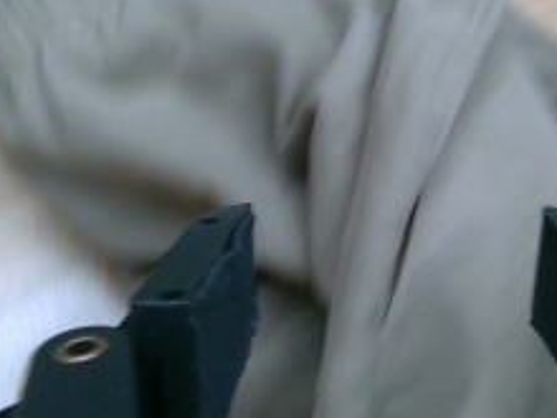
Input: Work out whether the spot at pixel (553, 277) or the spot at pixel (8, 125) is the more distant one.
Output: spot at pixel (8, 125)
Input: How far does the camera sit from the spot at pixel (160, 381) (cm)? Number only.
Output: 7.4
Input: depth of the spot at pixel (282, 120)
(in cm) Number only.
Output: 17.4
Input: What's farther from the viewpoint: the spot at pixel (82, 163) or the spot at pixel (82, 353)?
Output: spot at pixel (82, 163)
